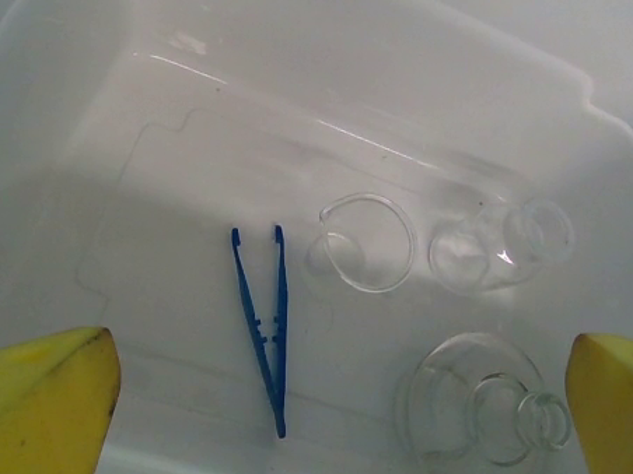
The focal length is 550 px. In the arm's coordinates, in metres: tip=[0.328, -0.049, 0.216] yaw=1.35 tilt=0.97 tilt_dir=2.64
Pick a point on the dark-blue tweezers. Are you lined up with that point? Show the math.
Dark-blue tweezers: pixel (282, 351)
Where the gripper would land, going straight down: (187, 394)
Error right in the picture ~ 0.045 m
Error up in the picture ~ 0.022 m
Picture right, in the arm's axes = (cos(yaw), sin(yaw)) = (cos(1.35), sin(1.35)) = (0.219, 0.976)
Picture up, in the arm's axes = (-sin(yaw), cos(yaw)) = (-0.976, 0.219)
Move = error right * picture right + error up * picture up = 0.045 * (0.219, 0.976) + 0.022 * (-0.976, 0.219) = (-0.012, 0.049) m
New position = tip + move = (0.328, -0.049) + (-0.012, 0.049) = (0.316, 0.000) m
Length of the move = sqrt((-0.012)**2 + 0.049**2) = 0.050 m
Lined up (within 0.02 m)? 0.050 >= 0.02, so no
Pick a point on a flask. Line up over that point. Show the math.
Flask: pixel (481, 407)
Where the gripper would land, going straight down: (187, 394)
Error right in the picture ~ 0.167 m
Error up in the picture ~ -0.003 m
Picture right, in the arm's axes = (cos(yaw), sin(yaw)) = (cos(1.35), sin(1.35)) = (0.219, 0.976)
Picture up, in the arm's axes = (-sin(yaw), cos(yaw)) = (-0.976, 0.219)
Move = error right * picture right + error up * picture up = 0.167 * (0.219, 0.976) + (-0.003) * (-0.976, 0.219) = (0.040, 0.162) m
New position = tip + move = (0.328, -0.049) + (0.040, 0.162) = (0.368, 0.113) m
Length of the move = sqrt(0.040**2 + 0.162**2) = 0.167 m
Already lined up (within 0.02 m)? 0.167 >= 0.02, so no
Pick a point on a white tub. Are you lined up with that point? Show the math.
White tub: pixel (376, 9)
Where the gripper would land, going straight down: (187, 394)
Error right in the picture ~ 0.056 m
Error up in the picture ~ 0.172 m
Picture right, in the arm's axes = (cos(yaw), sin(yaw)) = (cos(1.35), sin(1.35)) = (0.219, 0.976)
Picture up, in the arm's axes = (-sin(yaw), cos(yaw)) = (-0.976, 0.219)
Move = error right * picture right + error up * picture up = 0.056 * (0.219, 0.976) + 0.172 * (-0.976, 0.219) = (-0.156, 0.092) m
New position = tip + move = (0.328, -0.049) + (-0.156, 0.092) = (0.172, 0.043) m
Length of the move = sqrt((-0.156)**2 + 0.092**2) = 0.181 m
Lined up (within 0.02 m)? 0.181 >= 0.02, so no
